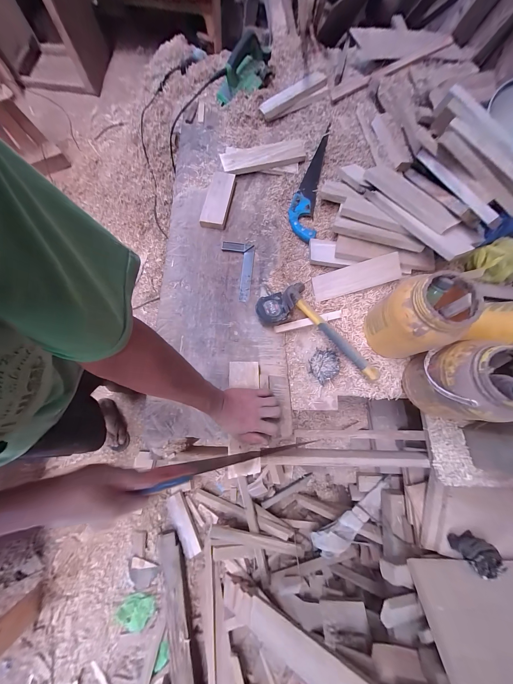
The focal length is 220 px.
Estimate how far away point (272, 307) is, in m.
0.566
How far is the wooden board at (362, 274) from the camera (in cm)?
60.3
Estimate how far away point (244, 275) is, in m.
0.623
